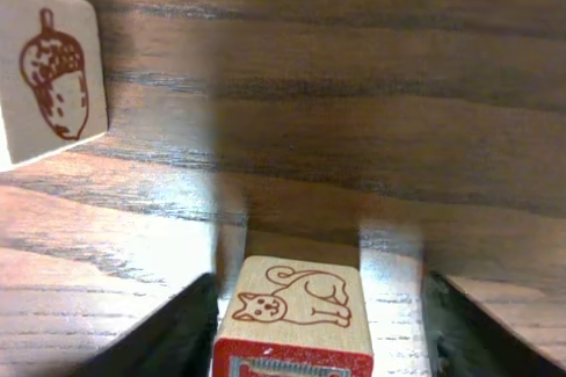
> The acorn block at <16, 70>: nearer than 4.9 in to the end effector's fingertips? Return a boolean.
True
> The red block at <297, 306>: nearer than 1.6 in to the end effector's fingertips? Return a boolean.
True
